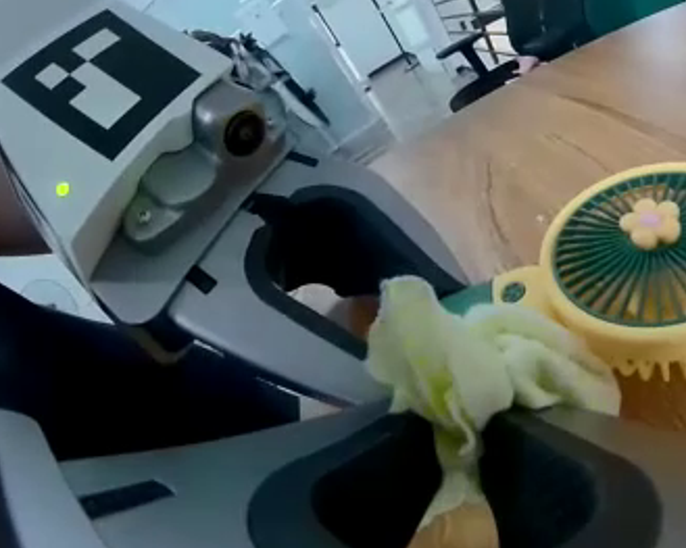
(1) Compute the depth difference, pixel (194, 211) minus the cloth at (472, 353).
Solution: 1.4 inches
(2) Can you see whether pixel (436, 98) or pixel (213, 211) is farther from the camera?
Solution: pixel (436, 98)
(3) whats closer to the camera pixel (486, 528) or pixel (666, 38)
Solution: pixel (486, 528)
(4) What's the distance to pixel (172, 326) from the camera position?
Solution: 4.4 inches
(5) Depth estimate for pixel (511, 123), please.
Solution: 8.5 inches
